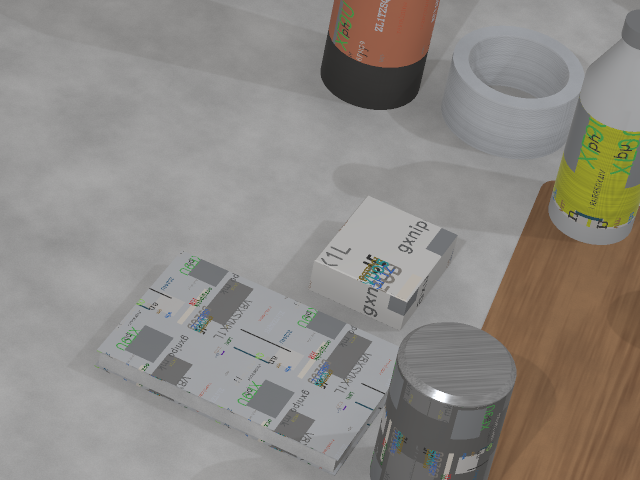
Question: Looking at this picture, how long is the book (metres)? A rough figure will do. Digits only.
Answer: 0.2

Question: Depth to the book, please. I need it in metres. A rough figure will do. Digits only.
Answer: 1.8

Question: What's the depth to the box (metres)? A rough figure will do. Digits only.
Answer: 1.8

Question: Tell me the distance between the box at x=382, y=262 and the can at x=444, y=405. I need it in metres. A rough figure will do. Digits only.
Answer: 0.2

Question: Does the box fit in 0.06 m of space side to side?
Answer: No

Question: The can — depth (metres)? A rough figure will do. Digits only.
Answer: 1.6

